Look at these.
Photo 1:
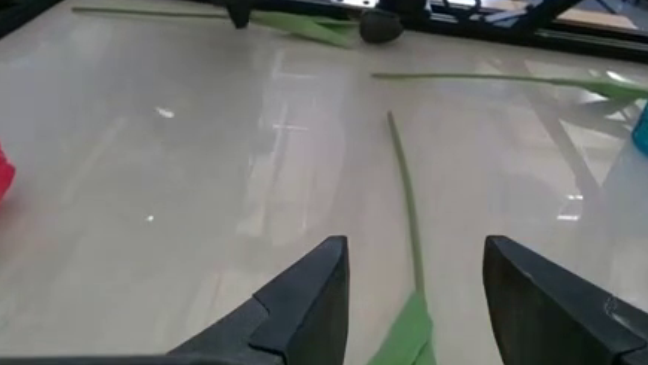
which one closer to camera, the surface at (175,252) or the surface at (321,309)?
The surface at (321,309)

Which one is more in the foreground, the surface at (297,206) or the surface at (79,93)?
The surface at (297,206)

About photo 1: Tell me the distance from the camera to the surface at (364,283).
~26.3cm

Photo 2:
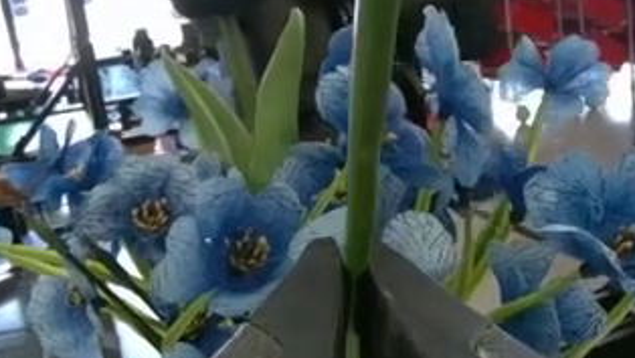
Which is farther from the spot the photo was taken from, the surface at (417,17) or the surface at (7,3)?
The surface at (7,3)

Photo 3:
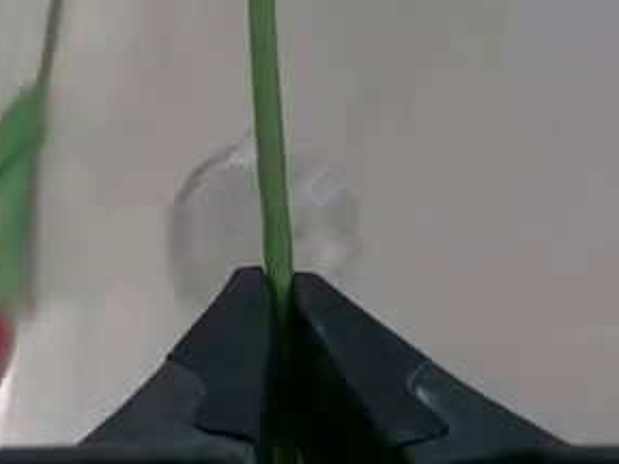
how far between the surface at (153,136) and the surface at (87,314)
~8.9cm

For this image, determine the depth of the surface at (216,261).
~31.8cm

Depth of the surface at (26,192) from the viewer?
~29.8cm

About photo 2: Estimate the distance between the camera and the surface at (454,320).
~7.7cm

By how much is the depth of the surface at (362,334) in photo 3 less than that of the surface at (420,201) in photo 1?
23.5cm

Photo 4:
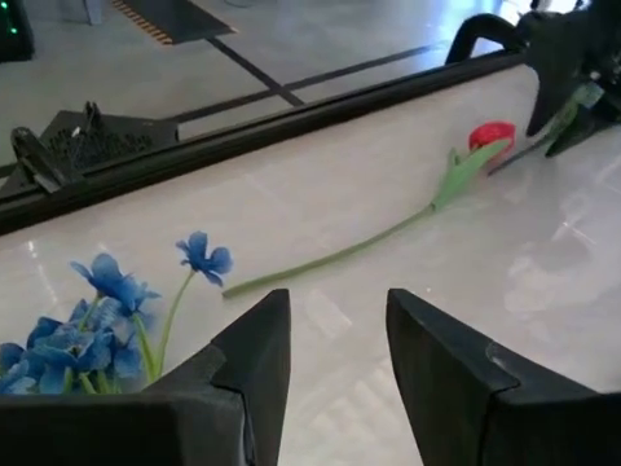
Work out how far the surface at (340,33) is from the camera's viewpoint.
~258.5cm

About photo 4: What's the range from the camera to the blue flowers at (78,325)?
~21.1cm

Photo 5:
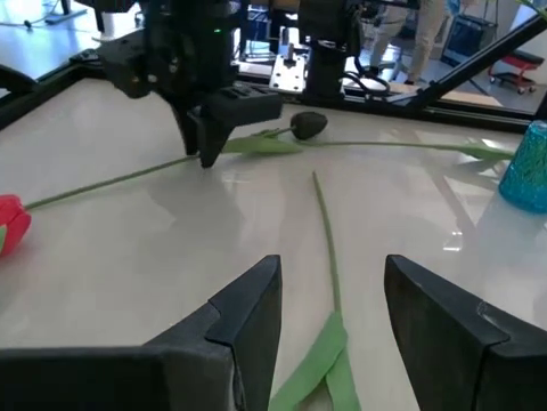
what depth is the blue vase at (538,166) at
~35.6cm

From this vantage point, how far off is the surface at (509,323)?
~6.2cm

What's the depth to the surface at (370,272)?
~29.4cm

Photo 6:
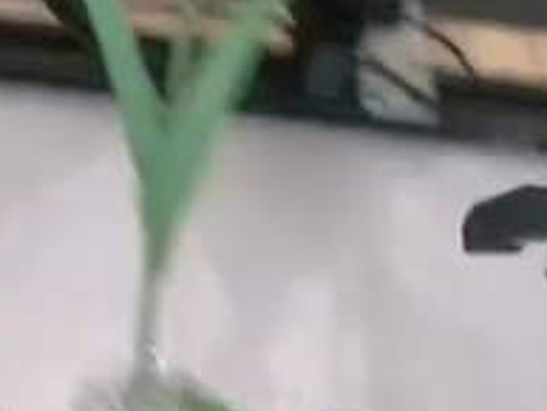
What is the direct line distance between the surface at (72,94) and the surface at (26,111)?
~4.1cm

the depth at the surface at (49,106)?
~67.9cm

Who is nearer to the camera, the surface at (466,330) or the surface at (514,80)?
The surface at (466,330)

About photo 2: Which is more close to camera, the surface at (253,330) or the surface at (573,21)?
The surface at (253,330)

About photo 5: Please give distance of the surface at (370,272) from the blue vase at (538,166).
~22.2cm

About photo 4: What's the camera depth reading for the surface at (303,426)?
~21.9cm

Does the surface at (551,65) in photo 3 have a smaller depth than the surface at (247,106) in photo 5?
Nope

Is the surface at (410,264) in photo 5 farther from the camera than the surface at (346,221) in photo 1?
Nope

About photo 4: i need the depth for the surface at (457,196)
~37.3cm

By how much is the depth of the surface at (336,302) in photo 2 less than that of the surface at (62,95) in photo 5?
42.2cm

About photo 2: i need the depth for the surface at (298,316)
~7.7cm

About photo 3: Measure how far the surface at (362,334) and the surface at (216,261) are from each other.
~23.8cm

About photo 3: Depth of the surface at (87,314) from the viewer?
~30.1cm

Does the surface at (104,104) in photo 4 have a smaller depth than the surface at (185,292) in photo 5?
Nope

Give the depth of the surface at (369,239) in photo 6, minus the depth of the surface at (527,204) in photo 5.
24.7cm

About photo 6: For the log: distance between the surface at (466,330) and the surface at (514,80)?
~27.1cm

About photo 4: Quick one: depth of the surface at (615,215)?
~38.1cm

